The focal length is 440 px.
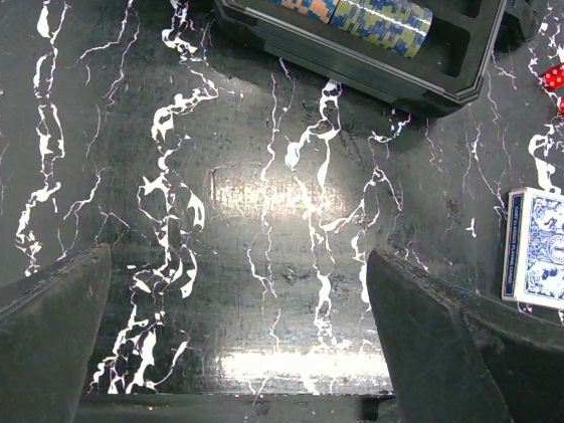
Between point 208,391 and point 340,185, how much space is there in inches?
7.36

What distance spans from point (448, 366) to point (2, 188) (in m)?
0.33

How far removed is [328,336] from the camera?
0.34 meters

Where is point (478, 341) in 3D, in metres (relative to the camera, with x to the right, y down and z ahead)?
(0.036, 0.024, 0.083)

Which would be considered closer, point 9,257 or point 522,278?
point 9,257

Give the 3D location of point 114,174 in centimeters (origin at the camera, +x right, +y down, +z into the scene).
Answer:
(-12.9, -2.9, 32.3)

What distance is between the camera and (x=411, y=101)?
0.35 m

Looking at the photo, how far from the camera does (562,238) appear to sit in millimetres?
364

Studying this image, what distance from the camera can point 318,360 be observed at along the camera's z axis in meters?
0.33

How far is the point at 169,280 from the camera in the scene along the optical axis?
32.1 cm

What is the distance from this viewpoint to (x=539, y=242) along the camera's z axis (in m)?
0.36

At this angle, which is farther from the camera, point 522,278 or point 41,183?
point 522,278

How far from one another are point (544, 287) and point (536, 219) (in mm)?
54

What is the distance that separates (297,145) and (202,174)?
8.0cm

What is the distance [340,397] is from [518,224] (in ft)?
0.65

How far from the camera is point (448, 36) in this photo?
34.5cm

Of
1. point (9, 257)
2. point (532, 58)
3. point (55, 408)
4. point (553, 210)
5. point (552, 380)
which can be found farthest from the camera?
point (532, 58)

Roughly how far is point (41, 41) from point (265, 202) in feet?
0.72

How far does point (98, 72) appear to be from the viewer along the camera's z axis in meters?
0.33

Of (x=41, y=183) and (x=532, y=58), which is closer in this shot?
(x=41, y=183)

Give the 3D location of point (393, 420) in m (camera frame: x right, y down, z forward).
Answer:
(0.083, 0.158, 0.337)

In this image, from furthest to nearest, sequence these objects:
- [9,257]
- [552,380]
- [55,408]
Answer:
[9,257], [55,408], [552,380]

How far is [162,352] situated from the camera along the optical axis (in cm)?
31.3
